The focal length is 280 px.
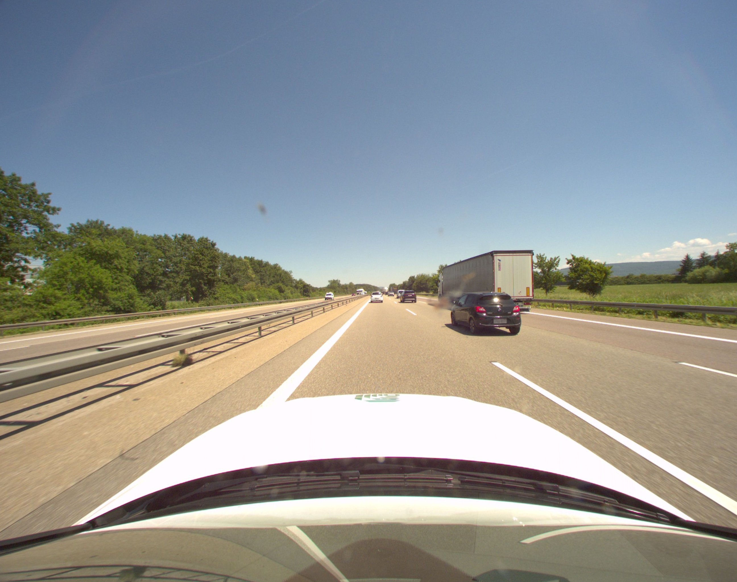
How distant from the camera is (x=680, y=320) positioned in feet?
39.7

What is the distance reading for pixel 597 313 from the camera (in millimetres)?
16458

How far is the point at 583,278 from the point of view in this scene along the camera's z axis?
2496 cm

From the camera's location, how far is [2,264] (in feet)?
100

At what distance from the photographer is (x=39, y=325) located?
59.2ft

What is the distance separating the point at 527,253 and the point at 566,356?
39.2 feet

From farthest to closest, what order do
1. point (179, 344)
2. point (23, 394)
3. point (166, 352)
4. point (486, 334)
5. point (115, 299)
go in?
point (115, 299)
point (486, 334)
point (179, 344)
point (166, 352)
point (23, 394)

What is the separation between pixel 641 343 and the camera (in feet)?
24.9

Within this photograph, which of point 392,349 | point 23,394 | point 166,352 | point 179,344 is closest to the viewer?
point 23,394

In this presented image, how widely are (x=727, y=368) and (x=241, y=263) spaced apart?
87599 millimetres

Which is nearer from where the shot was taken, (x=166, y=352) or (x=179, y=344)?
(x=166, y=352)

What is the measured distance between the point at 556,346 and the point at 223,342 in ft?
32.5

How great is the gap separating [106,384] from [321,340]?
4.98m

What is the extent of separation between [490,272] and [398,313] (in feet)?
21.5

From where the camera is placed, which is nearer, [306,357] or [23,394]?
[23,394]

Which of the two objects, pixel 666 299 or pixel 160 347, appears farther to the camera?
pixel 666 299

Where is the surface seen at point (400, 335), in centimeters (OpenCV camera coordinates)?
(92, 157, 951)

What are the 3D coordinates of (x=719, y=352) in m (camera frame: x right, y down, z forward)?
(8.05, 1.44, 6.42)

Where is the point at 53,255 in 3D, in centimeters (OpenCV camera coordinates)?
(-3549, -374, 3059)

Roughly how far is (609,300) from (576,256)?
7.99 metres

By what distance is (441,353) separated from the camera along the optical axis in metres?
6.57

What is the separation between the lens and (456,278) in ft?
83.6

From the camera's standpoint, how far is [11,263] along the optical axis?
30.9 meters
